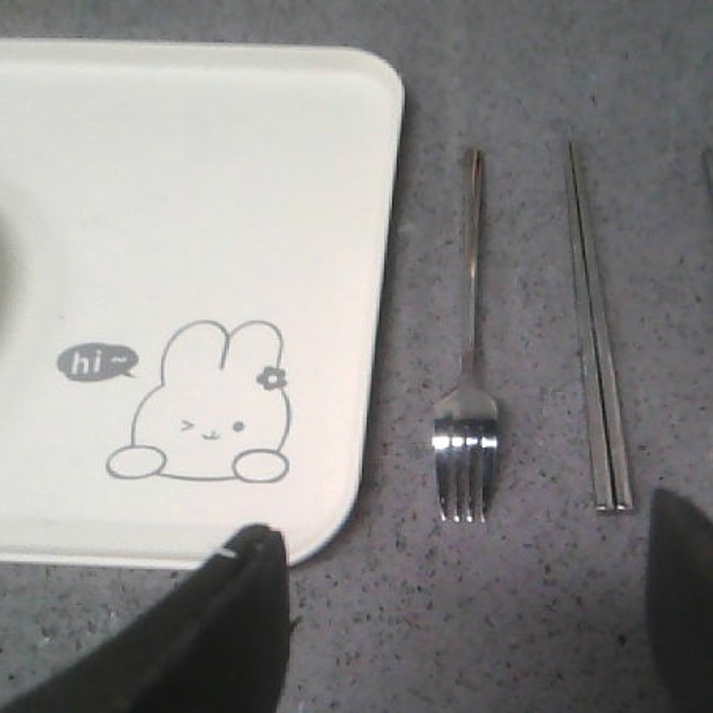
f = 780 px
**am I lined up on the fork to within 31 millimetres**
no

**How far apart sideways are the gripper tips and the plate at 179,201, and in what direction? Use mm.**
131 millimetres left

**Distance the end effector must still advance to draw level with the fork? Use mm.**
170 millimetres

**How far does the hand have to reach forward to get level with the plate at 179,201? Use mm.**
260 millimetres

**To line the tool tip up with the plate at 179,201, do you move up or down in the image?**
up

